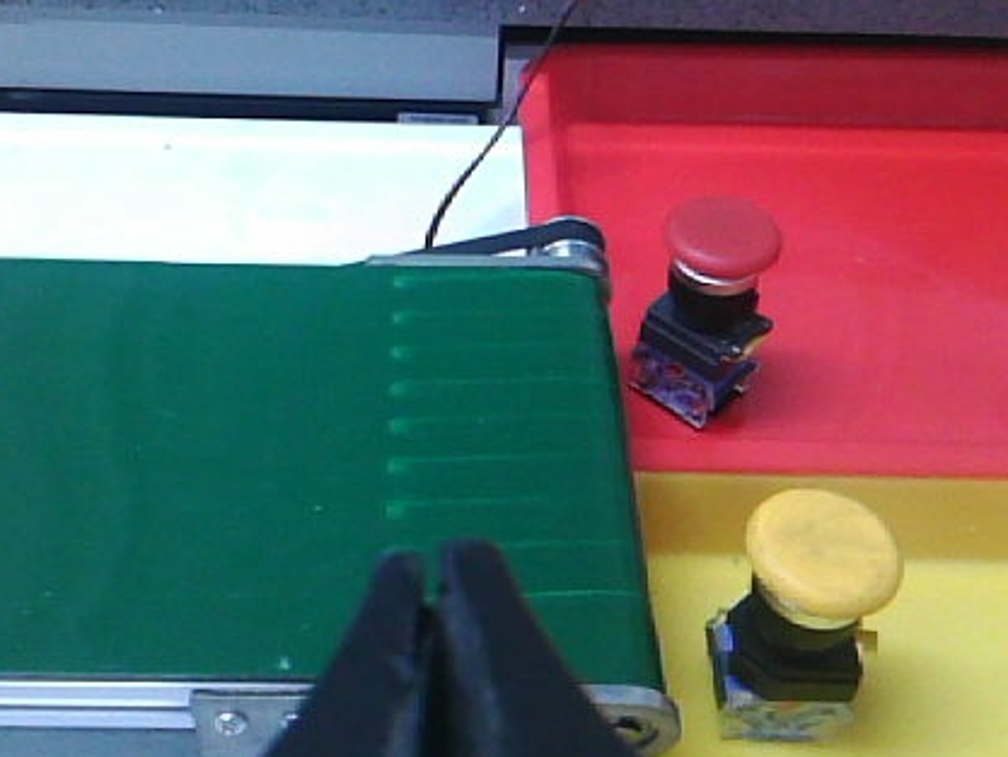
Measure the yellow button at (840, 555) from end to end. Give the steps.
Physical size ≈ 3.6 cm
Edge pixels: (750, 555), (898, 555)
Apparent size = 898 − 750 = 148 px
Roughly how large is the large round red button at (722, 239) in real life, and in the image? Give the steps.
Physical size ≈ 3.5 cm
Edge pixels: (668, 239), (779, 239)
Apparent size = 779 − 668 = 111 px
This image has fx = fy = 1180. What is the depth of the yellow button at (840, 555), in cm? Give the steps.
Distance from the camera = focal length × physical size / apparent size = 1180 × 3.6 / 148 = 28.7 cm
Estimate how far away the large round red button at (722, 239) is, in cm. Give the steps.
Distance from the camera = focal length × physical size / apparent size = 1180 × 3.5 / 111 = 37.2 cm
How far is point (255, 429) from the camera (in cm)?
33.4
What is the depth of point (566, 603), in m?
0.29
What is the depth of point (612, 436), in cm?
33.5
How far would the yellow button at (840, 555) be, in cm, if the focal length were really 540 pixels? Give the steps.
Distance from the camera = focal length × physical size / apparent size = 540 × 3.6 / 148 = 13.1 cm
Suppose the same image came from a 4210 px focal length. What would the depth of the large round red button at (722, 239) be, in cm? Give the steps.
Distance from the camera = focal length × physical size / apparent size = 4210 × 3.5 / 111 = 132.7 cm
